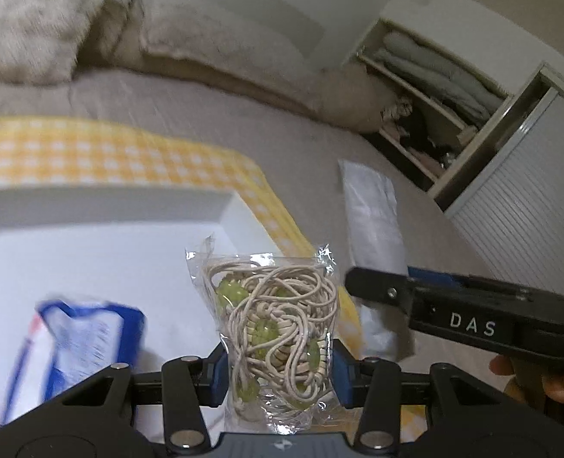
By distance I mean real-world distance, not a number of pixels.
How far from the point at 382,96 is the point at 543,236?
0.97 m

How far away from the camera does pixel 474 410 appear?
58mm

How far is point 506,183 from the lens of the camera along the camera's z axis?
108.0 centimetres

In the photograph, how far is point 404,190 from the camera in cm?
114.4

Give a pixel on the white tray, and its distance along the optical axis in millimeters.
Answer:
(102,210), 300 millimeters

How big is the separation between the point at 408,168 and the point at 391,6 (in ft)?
2.99

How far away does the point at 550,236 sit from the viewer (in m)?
0.94

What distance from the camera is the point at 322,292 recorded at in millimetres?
144

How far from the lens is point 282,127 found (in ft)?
3.04

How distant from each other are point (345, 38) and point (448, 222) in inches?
41.02

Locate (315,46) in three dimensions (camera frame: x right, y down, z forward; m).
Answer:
(0.159, -0.897, 1.380)

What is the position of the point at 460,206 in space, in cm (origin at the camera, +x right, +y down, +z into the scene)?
(75.2, -11.4, 121.8)

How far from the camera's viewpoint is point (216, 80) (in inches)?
34.45

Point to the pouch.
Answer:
(373,218)

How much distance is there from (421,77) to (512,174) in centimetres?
58.6

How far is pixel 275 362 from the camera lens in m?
0.13

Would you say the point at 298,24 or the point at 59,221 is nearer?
the point at 59,221

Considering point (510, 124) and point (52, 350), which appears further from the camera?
point (510, 124)

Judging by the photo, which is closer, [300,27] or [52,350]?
[52,350]
